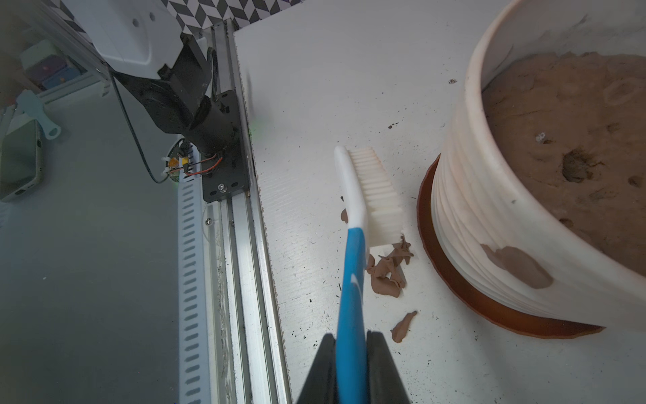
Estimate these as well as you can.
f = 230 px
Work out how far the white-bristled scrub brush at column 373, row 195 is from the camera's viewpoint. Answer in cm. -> I'd estimate 12.7cm.
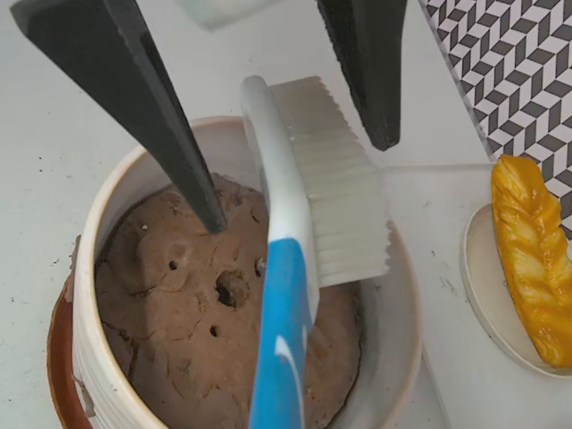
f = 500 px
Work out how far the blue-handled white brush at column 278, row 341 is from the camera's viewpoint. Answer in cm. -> I'd estimate 9.3cm.
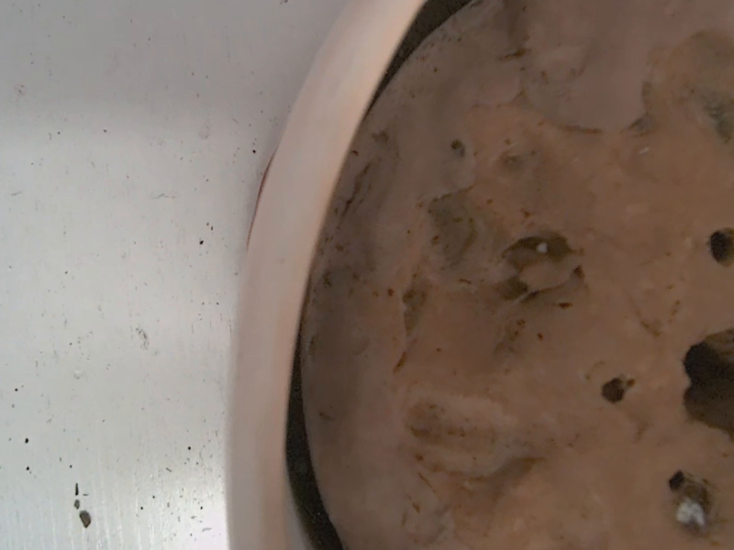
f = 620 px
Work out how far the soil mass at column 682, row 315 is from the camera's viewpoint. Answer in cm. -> I'd estimate 12.8cm.
